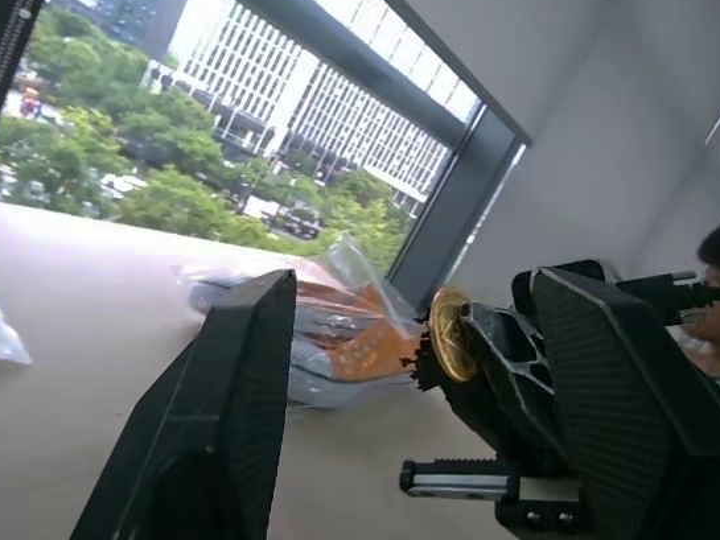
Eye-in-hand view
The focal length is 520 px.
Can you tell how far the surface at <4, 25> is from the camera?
approximately 24.5in
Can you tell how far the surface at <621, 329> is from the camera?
approximately 2.8in
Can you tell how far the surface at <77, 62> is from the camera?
approximately 33.8in
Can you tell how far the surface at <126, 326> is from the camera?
approximately 18.2in
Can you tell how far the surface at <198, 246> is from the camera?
approximately 30.6in
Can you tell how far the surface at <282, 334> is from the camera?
approximately 3.5in
